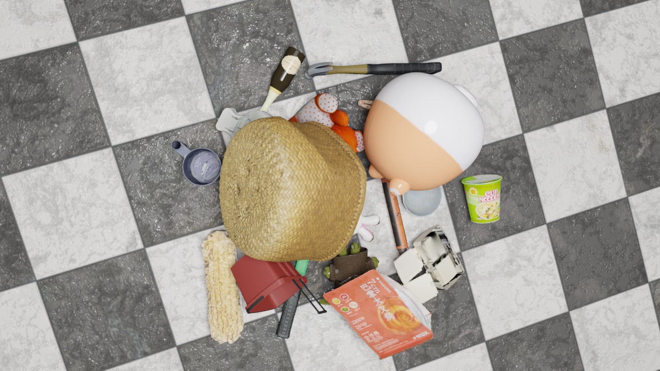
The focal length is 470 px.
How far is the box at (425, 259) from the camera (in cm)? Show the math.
Edge pixels: (400, 281), (452, 248)
Physical size ≈ 15.2 cm
Apparent size = √((452 - 400)² + (281 - 248)²) = 62 px
Distance from the camera = focal length · physical size / apparent size = 470 · 15.2 / 62 = 115.2 cm
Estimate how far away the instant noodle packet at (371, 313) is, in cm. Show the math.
Edge pixels: (353, 279), (415, 345)
Physical size ≈ 21.3 cm
Apparent size = √((415 - 353)² + (345 - 279)²) = 91 px
Distance from the camera = focal length · physical size / apparent size = 470 · 21.3 / 91 = 110.0 cm
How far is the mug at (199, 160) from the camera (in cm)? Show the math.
Edge pixels: (172, 142), (218, 177)
Physical size ≈ 13.2 cm
Apparent size = √((218 - 172)² + (177 - 142)²) = 58 px
Distance from the camera = focal length · physical size / apparent size = 470 · 13.2 / 58 = 107.0 cm
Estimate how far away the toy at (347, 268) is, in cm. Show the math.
Edge pixels: (333, 288), (376, 258)
Physical size ≈ 12.8 cm
Apparent size = √((376 - 333)² + (288 - 258)²) = 52 px
Distance from the camera = focal length · physical size / apparent size = 470 · 12.8 / 52 = 115.7 cm
